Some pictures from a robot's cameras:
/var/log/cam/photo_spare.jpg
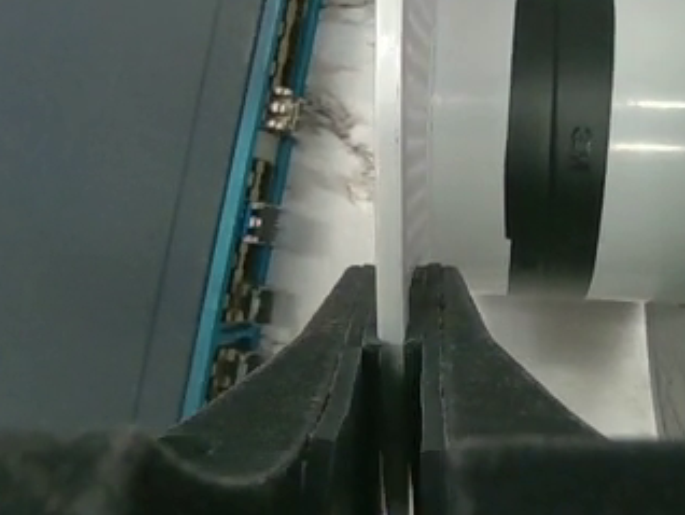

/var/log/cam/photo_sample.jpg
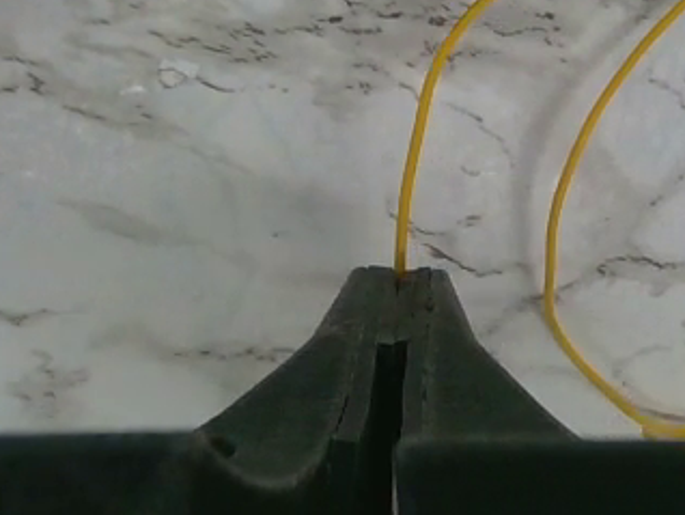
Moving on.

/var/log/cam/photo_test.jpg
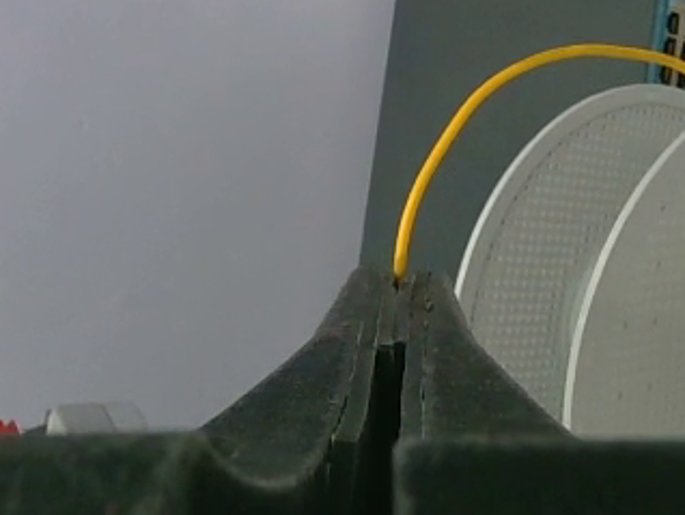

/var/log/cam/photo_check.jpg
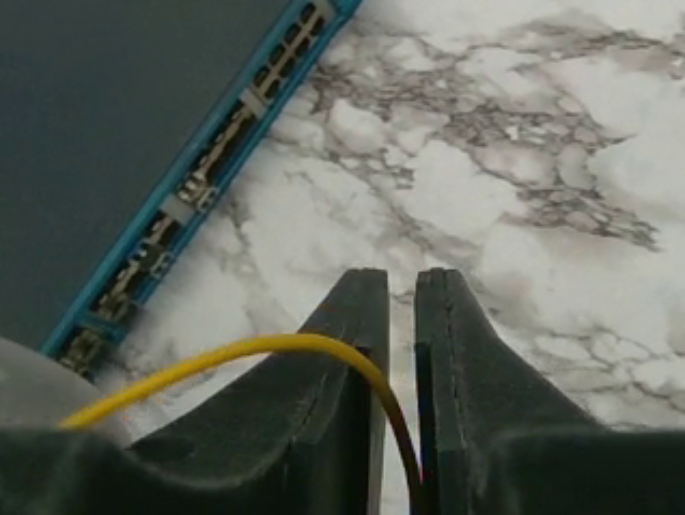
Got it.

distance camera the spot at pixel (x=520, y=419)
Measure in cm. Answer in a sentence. The z-distance from the camera to the spot at pixel (x=520, y=419) is 8.2 cm.
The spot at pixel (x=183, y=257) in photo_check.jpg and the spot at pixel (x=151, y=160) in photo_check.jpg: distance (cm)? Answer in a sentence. Measured in 3D, the distance from the spot at pixel (x=183, y=257) in photo_check.jpg to the spot at pixel (x=151, y=160) in photo_check.jpg is 5.5 cm.
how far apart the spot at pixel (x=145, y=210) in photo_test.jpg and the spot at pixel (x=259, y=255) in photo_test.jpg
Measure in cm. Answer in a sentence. The spot at pixel (x=145, y=210) in photo_test.jpg and the spot at pixel (x=259, y=255) in photo_test.jpg sit about 10.7 cm from each other.
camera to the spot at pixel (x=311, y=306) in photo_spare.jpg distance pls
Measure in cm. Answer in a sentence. The spot at pixel (x=311, y=306) in photo_spare.jpg has a depth from the camera of 31.8 cm.
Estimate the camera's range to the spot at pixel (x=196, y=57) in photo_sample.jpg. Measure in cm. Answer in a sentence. Looking through the camera, the spot at pixel (x=196, y=57) in photo_sample.jpg is about 15.9 cm away.
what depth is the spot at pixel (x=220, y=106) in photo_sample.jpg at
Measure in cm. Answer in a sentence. From the look of it, the spot at pixel (x=220, y=106) in photo_sample.jpg is 16.4 cm from the camera.
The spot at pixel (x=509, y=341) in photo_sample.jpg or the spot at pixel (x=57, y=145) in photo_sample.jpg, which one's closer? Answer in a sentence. Comparing how far the spot at pixel (x=57, y=145) in photo_sample.jpg and the spot at pixel (x=509, y=341) in photo_sample.jpg are from the camera, the nearer is the spot at pixel (x=57, y=145) in photo_sample.jpg.
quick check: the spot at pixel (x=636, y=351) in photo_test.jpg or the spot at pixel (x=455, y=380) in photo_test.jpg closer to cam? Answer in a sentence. Between the spot at pixel (x=455, y=380) in photo_test.jpg and the spot at pixel (x=636, y=351) in photo_test.jpg, the nearer to the camera turns out to be the spot at pixel (x=455, y=380) in photo_test.jpg.
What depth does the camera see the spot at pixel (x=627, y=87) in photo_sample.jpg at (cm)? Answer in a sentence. Measured from the camera, the spot at pixel (x=627, y=87) in photo_sample.jpg is 16.6 cm away.
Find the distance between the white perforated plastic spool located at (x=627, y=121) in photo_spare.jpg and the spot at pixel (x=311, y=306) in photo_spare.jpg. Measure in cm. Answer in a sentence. The distance from the white perforated plastic spool located at (x=627, y=121) in photo_spare.jpg to the spot at pixel (x=311, y=306) in photo_spare.jpg is 17.9 cm.
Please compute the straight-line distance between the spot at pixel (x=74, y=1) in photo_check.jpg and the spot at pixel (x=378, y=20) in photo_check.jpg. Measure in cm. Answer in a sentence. Measured in 3D, the distance from the spot at pixel (x=74, y=1) in photo_check.jpg to the spot at pixel (x=378, y=20) in photo_check.jpg is 17.3 cm.
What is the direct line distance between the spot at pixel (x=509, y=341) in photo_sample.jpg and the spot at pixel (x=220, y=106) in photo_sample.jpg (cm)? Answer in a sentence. The distance separating the spot at pixel (x=509, y=341) in photo_sample.jpg and the spot at pixel (x=220, y=106) in photo_sample.jpg is roughly 8.2 cm.
